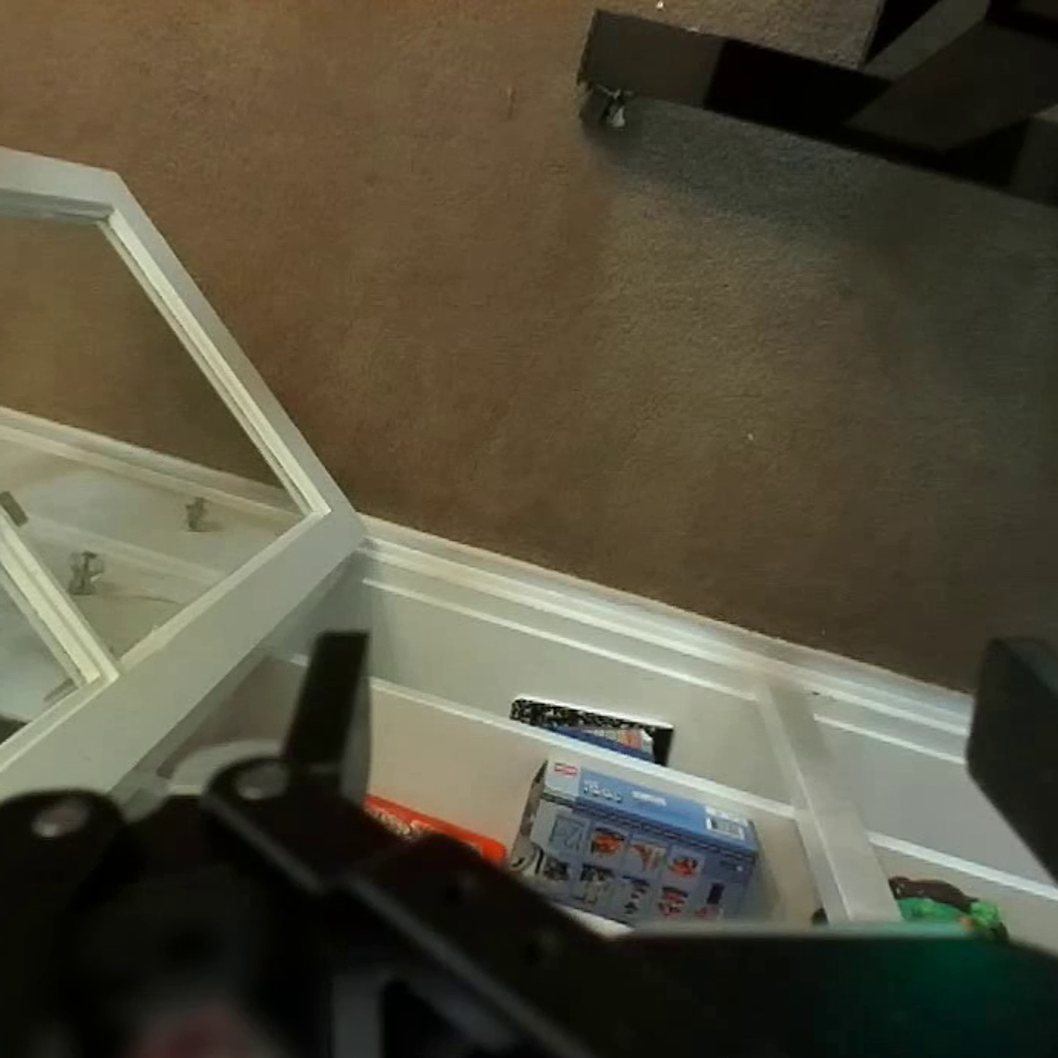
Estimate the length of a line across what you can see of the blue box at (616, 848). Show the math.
Actual size ≈ 20.8 cm
Opposite edges: (523, 819), (754, 892)
Apparent size = √((754 − 523)² + (892 − 819)²) = 242 px
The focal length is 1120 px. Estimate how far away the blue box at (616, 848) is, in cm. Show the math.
Depth = focal length × actual size / apparent size = 1120 × 20.8 / 242 = 96.3 cm
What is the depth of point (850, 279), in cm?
128.5
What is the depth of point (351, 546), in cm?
126.0
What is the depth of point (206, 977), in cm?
11.5
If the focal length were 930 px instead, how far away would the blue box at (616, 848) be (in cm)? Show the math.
Depth = focal length × actual size / apparent size = 930 × 20.8 / 242 = 79.9 cm
